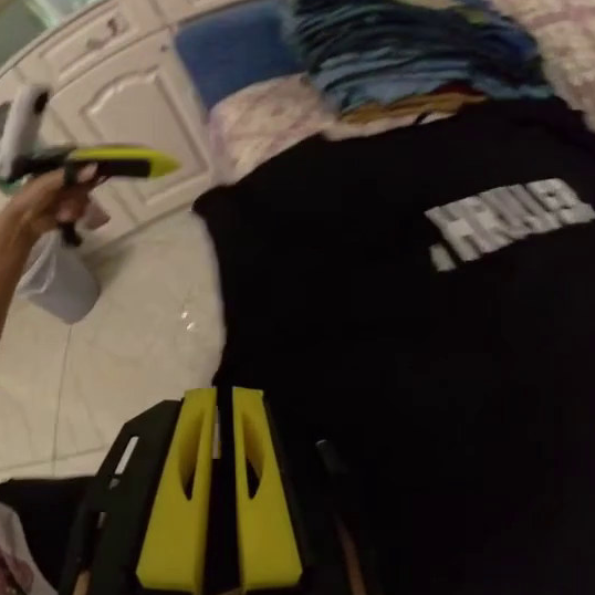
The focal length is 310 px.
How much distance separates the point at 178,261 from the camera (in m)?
1.882

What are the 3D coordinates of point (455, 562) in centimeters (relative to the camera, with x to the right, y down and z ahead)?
(17.7, 24.2, 21.6)

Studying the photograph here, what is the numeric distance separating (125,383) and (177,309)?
0.511 meters

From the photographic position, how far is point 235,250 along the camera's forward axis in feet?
1.676

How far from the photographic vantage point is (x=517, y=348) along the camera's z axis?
1.077 ft

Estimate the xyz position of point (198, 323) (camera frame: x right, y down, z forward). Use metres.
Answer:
(-0.523, 0.123, 1.609)

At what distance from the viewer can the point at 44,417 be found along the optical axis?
144.7 centimetres

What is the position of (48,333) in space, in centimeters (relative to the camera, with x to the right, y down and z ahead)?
(-180.7, 13.9, 182.2)

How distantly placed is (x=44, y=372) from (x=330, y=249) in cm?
217.7

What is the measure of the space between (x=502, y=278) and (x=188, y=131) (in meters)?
1.753

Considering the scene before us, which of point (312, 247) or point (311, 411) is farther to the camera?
point (312, 247)

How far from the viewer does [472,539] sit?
0.226m

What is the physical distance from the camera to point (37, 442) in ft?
4.451

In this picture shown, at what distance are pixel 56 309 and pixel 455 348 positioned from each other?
2.166m

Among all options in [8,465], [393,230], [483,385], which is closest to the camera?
[483,385]

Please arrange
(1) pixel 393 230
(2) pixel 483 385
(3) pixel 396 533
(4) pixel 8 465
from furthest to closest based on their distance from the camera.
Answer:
(4) pixel 8 465
(1) pixel 393 230
(2) pixel 483 385
(3) pixel 396 533

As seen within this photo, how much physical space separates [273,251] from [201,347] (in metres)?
1.175

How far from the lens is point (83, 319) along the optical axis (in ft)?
5.941

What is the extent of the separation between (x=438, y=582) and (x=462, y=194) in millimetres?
528

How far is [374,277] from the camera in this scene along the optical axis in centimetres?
42.3

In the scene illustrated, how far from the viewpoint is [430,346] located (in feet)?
1.158

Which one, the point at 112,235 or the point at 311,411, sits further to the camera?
the point at 112,235

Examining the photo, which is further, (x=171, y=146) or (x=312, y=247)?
(x=171, y=146)
